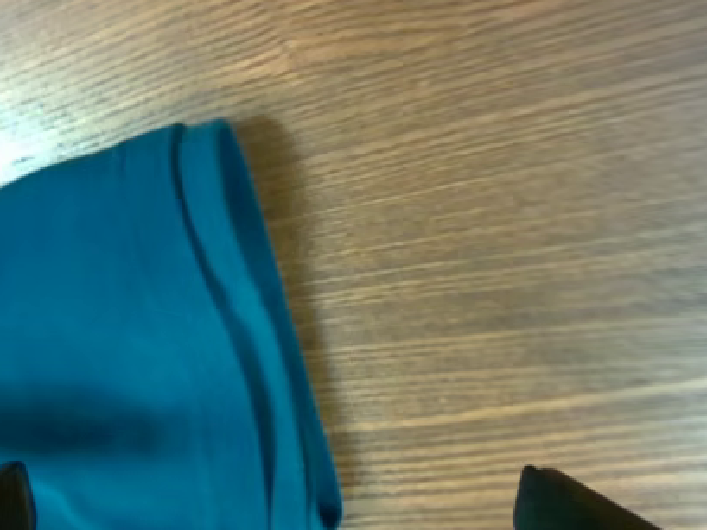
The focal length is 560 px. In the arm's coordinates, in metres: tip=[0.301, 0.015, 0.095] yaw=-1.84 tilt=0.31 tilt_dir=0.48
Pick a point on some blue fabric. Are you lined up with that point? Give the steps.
Blue fabric: pixel (47, 330)
Spot straight below the gripper: (352, 328)
Error right in the image ≈ -0.115 m
Error up in the image ≈ -0.007 m
Image right, in the arm's axes = (cos(yaw), sin(yaw)) = (cos(-1.84), sin(-1.84)) = (-0.266, -0.964)
Image up, in the arm's axes = (-sin(yaw), cos(yaw)) = (0.964, -0.266)
Move = error right * image right + error up * image up = -0.115 * (-0.266, -0.964) + (-0.007) * (0.964, -0.266) = (0.024, 0.113) m
Goal = tip + move = (0.301, 0.015) + (0.024, 0.113) = (0.325, 0.128) m
Length of the move = sqrt(0.024^2 + 0.113^2) = 0.116 m
Lined up (within 0.02 m)? 0.116 >= 0.02, so no
